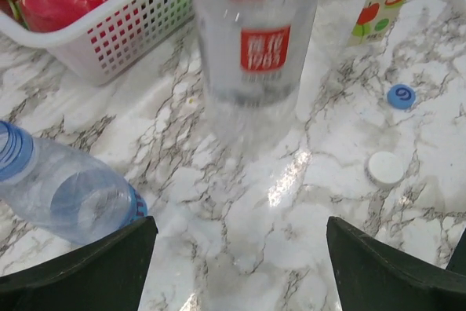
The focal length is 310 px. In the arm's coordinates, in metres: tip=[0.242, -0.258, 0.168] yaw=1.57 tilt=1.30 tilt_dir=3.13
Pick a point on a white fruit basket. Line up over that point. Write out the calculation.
White fruit basket: pixel (102, 44)
Spot straight below the gripper: (242, 273)
Gap right in the picture ≈ -0.141 m
Gap up in the picture ≈ 0.209 m
Picture right, in the arm's axes = (cos(yaw), sin(yaw)) = (cos(1.57), sin(1.57)) = (0.001, 1.000)
Picture up, in the arm's axes = (-sin(yaw), cos(yaw)) = (-1.000, 0.001)
Move = gap right × picture right + gap up × picture up = -0.141 × (0.001, 1.000) + 0.209 × (-1.000, 0.001) = (-0.209, -0.141) m
New position = tip + move = (0.242, -0.258) + (-0.209, -0.141) = (0.033, -0.399) m
Distance to move = √((-0.209)² + (-0.141)²) = 0.252 m
Lined up already (within 0.02 m)? 0.252 ≥ 0.02, so no
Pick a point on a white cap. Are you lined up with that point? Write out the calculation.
White cap: pixel (386, 170)
Spot straight below the gripper: (242, 273)
Gap right in the picture ≈ 0.151 m
Gap up in the picture ≈ 0.103 m
Picture right, in the arm's axes = (cos(yaw), sin(yaw)) = (cos(1.57), sin(1.57)) = (0.001, 1.000)
Picture up, in the arm's axes = (-sin(yaw), cos(yaw)) = (-1.000, 0.001)
Move = gap right × picture right + gap up × picture up = 0.151 × (0.001, 1.000) + 0.103 × (-1.000, 0.001) = (-0.103, 0.151) m
New position = tip + move = (0.242, -0.258) + (-0.103, 0.151) = (0.139, -0.107) m
Distance to move = √((-0.103)² + 0.151²) = 0.183 m
Lined up (within 0.02 m)? 0.183 ≥ 0.02, so no
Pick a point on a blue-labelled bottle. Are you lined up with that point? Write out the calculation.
Blue-labelled bottle: pixel (58, 188)
Spot straight below the gripper: (242, 273)
Gap right in the picture ≈ -0.109 m
Gap up in the picture ≈ 0.030 m
Picture right, in the arm's axes = (cos(yaw), sin(yaw)) = (cos(1.57), sin(1.57)) = (0.001, 1.000)
Picture up, in the arm's axes = (-sin(yaw), cos(yaw)) = (-1.000, 0.001)
Move = gap right × picture right + gap up × picture up = -0.109 × (0.001, 1.000) + 0.030 × (-1.000, 0.001) = (-0.030, -0.109) m
New position = tip + move = (0.242, -0.258) + (-0.030, -0.109) = (0.212, -0.367) m
Distance to move = √((-0.030)² + (-0.109)²) = 0.113 m
Lined up (within 0.02 m)? 0.113 ≥ 0.02, so no
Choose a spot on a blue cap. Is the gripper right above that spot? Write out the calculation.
Blue cap: pixel (402, 96)
Spot straight below the gripper: (242, 273)
Gap right in the picture ≈ 0.187 m
Gap up in the picture ≈ 0.201 m
Picture right, in the arm's axes = (cos(yaw), sin(yaw)) = (cos(1.57), sin(1.57)) = (0.001, 1.000)
Picture up, in the arm's axes = (-sin(yaw), cos(yaw)) = (-1.000, 0.001)
Move = gap right × picture right + gap up × picture up = 0.187 × (0.001, 1.000) + 0.201 × (-1.000, 0.001) = (-0.201, 0.187) m
New position = tip + move = (0.242, -0.258) + (-0.201, 0.187) = (0.041, -0.071) m
Distance to move = √((-0.201)² + 0.187²) = 0.275 m
Lined up (within 0.02 m)? 0.275 ≥ 0.02, so no
